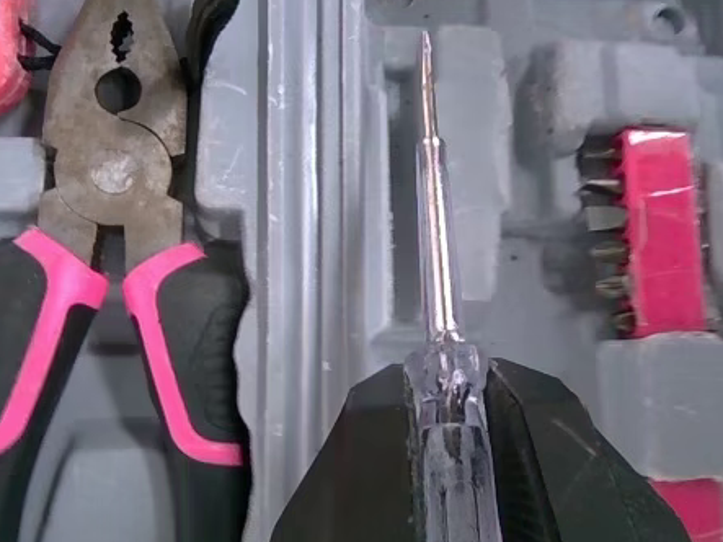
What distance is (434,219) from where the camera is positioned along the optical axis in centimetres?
11.2

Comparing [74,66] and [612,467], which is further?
[74,66]

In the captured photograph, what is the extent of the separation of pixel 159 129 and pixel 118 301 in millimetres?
34

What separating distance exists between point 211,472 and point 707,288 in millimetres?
110

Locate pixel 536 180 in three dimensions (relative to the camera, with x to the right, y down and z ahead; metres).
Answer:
(0.038, -0.020, 0.141)

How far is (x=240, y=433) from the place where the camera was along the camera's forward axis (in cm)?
11.7

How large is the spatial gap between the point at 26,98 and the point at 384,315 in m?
0.08

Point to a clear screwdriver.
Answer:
(434, 302)

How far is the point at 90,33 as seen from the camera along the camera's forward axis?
0.13 metres

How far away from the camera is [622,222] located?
13.9 cm

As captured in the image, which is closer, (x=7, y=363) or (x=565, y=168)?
(x=7, y=363)

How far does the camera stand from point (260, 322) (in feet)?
0.40

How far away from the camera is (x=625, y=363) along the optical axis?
13.2 centimetres

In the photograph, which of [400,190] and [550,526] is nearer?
[550,526]

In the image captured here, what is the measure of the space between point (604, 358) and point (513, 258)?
0.03 meters

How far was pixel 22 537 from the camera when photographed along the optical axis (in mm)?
116

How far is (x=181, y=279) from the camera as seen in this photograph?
0.12 m

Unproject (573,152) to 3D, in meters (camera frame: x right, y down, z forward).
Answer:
(0.047, -0.026, 0.143)
